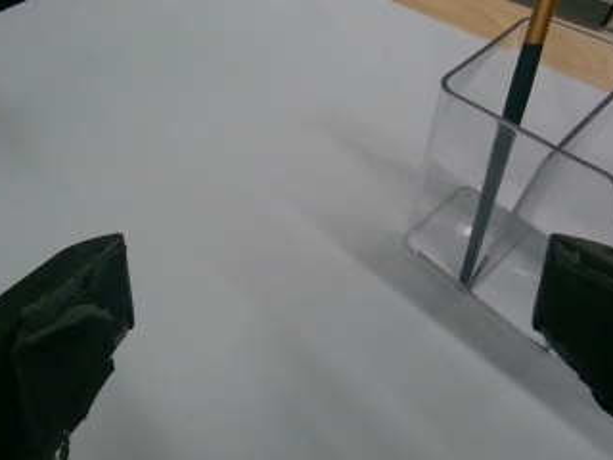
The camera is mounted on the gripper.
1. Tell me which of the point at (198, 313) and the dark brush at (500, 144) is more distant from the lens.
The point at (198, 313) is the more distant one.
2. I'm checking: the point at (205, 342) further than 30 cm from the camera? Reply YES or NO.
NO
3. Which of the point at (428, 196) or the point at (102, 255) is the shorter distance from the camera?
I'd say the point at (102, 255).
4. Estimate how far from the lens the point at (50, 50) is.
It's about 35.4 cm away.
